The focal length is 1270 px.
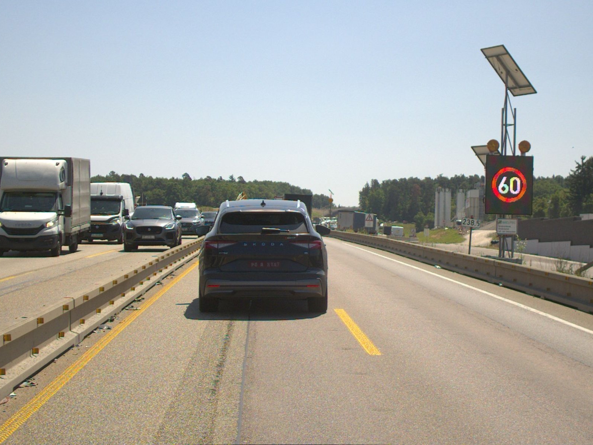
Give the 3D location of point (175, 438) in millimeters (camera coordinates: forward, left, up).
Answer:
(8327, 795, -1406)

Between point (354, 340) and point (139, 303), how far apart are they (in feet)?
19.8

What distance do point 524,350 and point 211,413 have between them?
201 inches

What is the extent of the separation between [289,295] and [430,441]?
8576mm

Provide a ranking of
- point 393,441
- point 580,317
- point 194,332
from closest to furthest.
1. point 393,441
2. point 194,332
3. point 580,317

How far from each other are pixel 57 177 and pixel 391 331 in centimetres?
2652

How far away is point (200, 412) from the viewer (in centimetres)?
921

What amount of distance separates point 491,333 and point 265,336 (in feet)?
9.23

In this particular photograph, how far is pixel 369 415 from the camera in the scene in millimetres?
9116

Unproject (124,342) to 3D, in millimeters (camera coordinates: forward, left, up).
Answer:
(13886, 1881, -1304)

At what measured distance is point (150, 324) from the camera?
52.4 feet

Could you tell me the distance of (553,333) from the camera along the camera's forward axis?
15465 millimetres

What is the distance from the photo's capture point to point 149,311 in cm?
1792

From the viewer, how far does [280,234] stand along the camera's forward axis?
16.7 meters

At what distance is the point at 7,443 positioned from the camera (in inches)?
315

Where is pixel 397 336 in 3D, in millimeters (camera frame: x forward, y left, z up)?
(14866, -1176, -1318)

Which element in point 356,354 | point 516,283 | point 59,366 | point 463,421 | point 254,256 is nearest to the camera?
point 463,421

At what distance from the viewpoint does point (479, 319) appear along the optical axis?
1712 cm

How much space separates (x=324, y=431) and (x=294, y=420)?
0.45 metres

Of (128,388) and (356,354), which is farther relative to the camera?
(356,354)

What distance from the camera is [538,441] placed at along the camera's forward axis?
27.4ft

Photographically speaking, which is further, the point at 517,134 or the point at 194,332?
the point at 517,134

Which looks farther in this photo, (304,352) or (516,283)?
(516,283)
